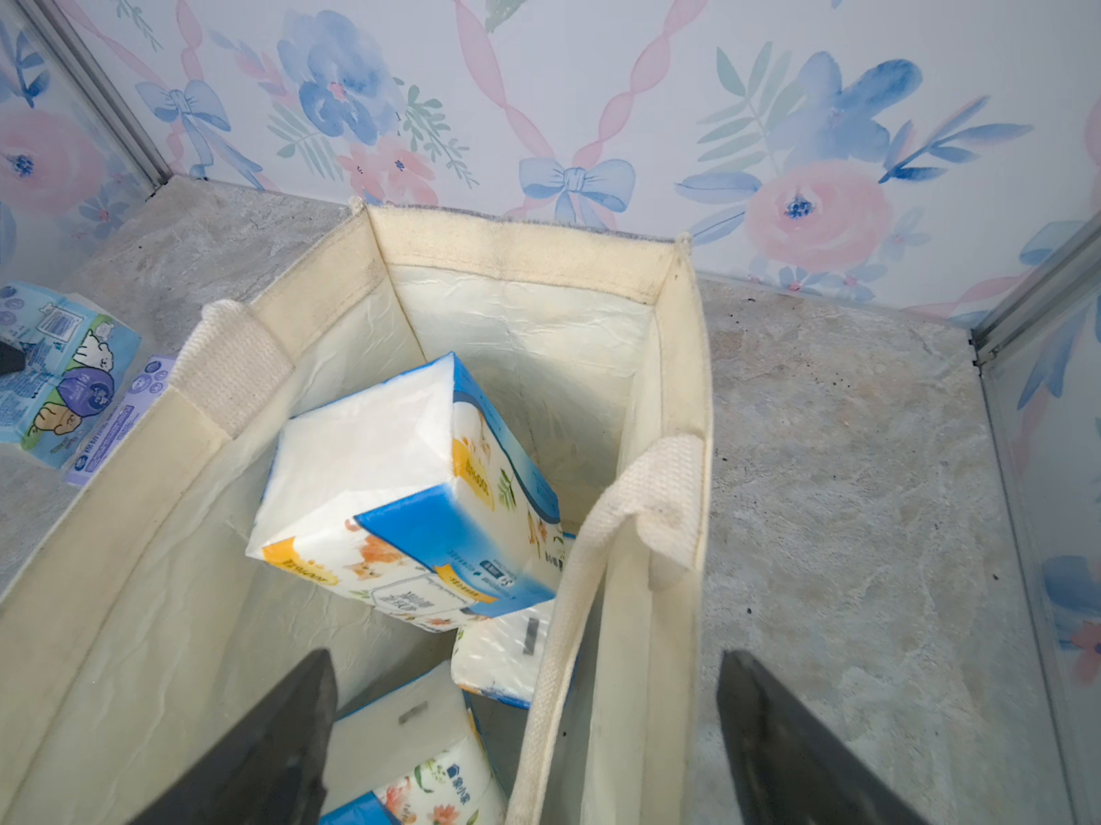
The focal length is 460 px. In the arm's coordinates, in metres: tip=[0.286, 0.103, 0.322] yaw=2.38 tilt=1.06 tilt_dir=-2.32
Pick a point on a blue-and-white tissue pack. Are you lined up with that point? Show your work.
Blue-and-white tissue pack: pixel (407, 511)
Going straight down, the gripper lands at: (542, 693)
Offset right in the image ~ -0.049 m
Offset up in the image ~ 0.054 m
Image right, in the arm's axes = (cos(yaw), sin(yaw)) = (cos(2.38), sin(2.38)) = (-0.724, 0.690)
Image up, in the arm's axes = (-sin(yaw), cos(yaw)) = (-0.690, -0.724)
Move = offset right * image right + offset up * image up = -0.049 * (-0.724, 0.690) + 0.054 * (-0.690, -0.724) = (-0.002, -0.073) m
Target = tip + move = (0.286, 0.103) + (-0.002, -0.073) = (0.284, 0.030) m
Length of the move = sqrt((-0.002)**2 + (-0.073)**2) = 0.073 m
Lined up (within 0.02 m)? 0.073 >= 0.02, so no
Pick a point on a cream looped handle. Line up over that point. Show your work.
Cream looped handle: pixel (655, 493)
Going straight down, the gripper lands at: (542, 693)
Offset right in the image ~ 0.035 m
Offset up in the image ~ 0.049 m
Image right, in the arm's axes = (cos(yaw), sin(yaw)) = (cos(2.38), sin(2.38)) = (-0.724, 0.690)
Image up, in the arm's axes = (-sin(yaw), cos(yaw)) = (-0.690, -0.724)
Move = offset right * image right + offset up * image up = 0.035 * (-0.724, 0.690) + 0.049 * (-0.690, -0.724) = (-0.059, -0.011) m
Target = tip + move = (0.286, 0.103) + (-0.059, -0.011) = (0.227, 0.092) m
Length of the move = sqrt((-0.059)**2 + (-0.011)**2) = 0.060 m
Lined up to begin with (within 0.02 m)? 0.060 >= 0.02, so no
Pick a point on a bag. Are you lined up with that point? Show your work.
Bag: pixel (141, 634)
Going straight down, the gripper lands at: (542, 693)
Offset right in the image ~ -0.140 m
Offset up in the image ~ 0.017 m
Image right, in the arm's axes = (cos(yaw), sin(yaw)) = (cos(2.38), sin(2.38)) = (-0.724, 0.690)
Image up, in the arm's axes = (-sin(yaw), cos(yaw)) = (-0.690, -0.724)
Move = offset right * image right + offset up * image up = -0.140 * (-0.724, 0.690) + 0.017 * (-0.690, -0.724) = (0.090, -0.109) m
Target = tip + move = (0.286, 0.103) + (0.090, -0.109) = (0.376, -0.006) m
Length of the move = sqrt(0.090**2 + (-0.109)**2) = 0.141 m
Lined up (within 0.02 m)? 0.141 >= 0.02, so no
